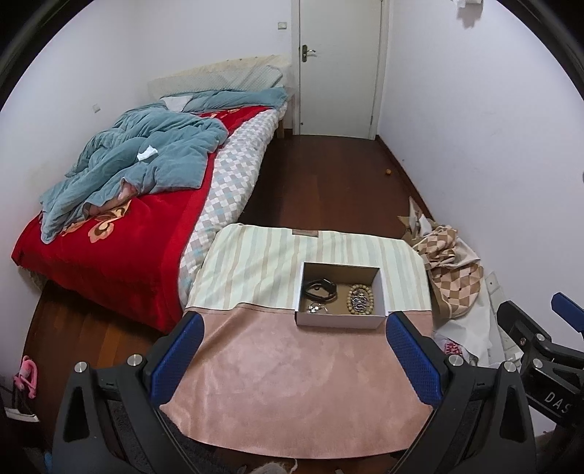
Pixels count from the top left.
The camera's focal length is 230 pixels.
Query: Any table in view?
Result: yes
